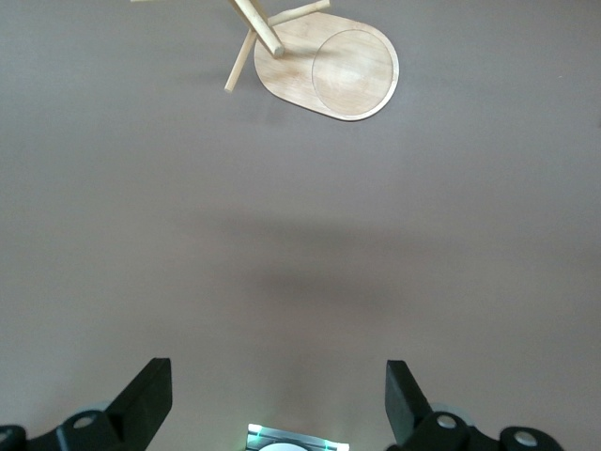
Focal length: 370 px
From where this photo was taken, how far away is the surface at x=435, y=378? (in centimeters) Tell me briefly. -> The camera is separated from the surface at x=435, y=378 by 64.0 cm.
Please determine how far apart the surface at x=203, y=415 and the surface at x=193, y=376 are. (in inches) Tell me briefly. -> The distance of the surface at x=203, y=415 from the surface at x=193, y=376 is about 3.5 in.
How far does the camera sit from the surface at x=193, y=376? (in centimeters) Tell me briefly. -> The distance between the lens and the surface at x=193, y=376 is 69.8 cm.
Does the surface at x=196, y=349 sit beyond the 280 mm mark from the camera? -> yes
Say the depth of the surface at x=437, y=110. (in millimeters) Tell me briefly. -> Seen from the camera, the surface at x=437, y=110 lies at a depth of 540 mm.
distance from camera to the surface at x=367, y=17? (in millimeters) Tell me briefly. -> The distance between the lens and the surface at x=367, y=17 is 523 mm.
